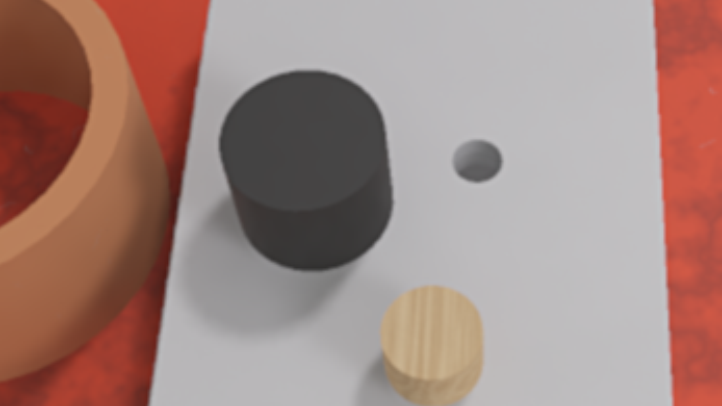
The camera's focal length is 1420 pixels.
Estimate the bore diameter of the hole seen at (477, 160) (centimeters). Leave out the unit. 1
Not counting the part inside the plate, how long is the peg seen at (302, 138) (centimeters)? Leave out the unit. 3
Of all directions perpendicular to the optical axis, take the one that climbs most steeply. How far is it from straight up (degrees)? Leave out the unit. 60
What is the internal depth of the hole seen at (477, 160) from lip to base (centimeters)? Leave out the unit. 1
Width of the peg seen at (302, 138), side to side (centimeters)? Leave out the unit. 3
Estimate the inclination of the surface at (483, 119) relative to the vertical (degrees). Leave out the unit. 90
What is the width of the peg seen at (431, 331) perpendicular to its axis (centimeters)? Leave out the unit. 2
